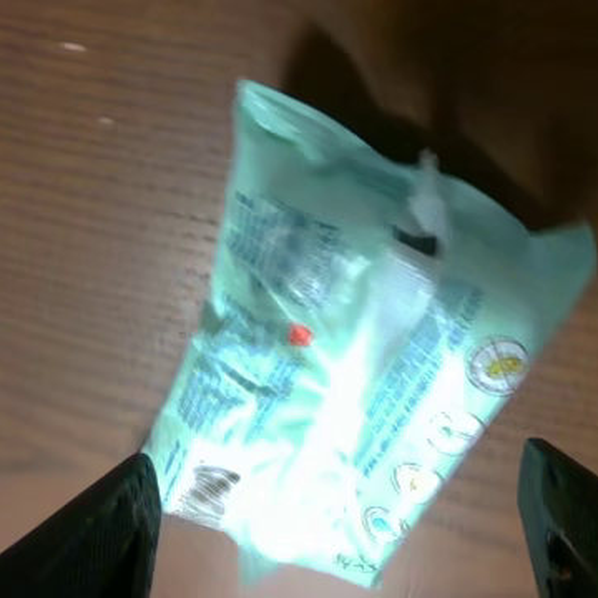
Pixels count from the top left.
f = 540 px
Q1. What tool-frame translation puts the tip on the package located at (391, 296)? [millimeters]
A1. right 13, up 26, forward 28

